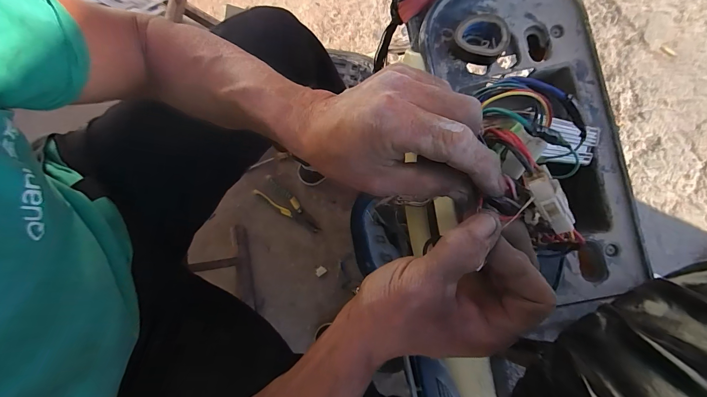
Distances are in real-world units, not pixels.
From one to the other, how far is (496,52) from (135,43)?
0.34 m

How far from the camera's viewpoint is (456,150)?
0.18 m

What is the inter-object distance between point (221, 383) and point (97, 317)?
0.18m

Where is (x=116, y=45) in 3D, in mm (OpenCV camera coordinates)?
(-224, -145, 301)

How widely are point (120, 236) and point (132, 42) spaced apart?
21.9 cm

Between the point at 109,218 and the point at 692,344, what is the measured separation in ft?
1.59

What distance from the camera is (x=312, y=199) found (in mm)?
856

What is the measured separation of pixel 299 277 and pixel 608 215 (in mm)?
679

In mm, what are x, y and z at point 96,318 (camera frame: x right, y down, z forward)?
(-232, 108, 286)

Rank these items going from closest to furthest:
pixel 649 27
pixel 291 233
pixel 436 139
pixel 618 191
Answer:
pixel 436 139 → pixel 618 191 → pixel 291 233 → pixel 649 27

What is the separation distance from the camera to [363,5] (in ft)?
3.12

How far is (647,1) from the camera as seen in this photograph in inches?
37.74

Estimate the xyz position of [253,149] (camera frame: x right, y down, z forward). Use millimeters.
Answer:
(-171, -84, 543)

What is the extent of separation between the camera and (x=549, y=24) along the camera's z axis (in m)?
0.29

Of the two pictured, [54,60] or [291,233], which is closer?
[54,60]

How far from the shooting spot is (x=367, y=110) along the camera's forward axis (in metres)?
0.18

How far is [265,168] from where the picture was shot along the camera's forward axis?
868 millimetres

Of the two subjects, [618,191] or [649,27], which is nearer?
[618,191]

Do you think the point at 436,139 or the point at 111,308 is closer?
the point at 436,139

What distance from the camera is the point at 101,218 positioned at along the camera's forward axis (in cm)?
36.6

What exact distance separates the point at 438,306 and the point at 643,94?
1.11 m

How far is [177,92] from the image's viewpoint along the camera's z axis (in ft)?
1.01

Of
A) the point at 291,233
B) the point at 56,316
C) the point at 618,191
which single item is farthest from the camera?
the point at 291,233
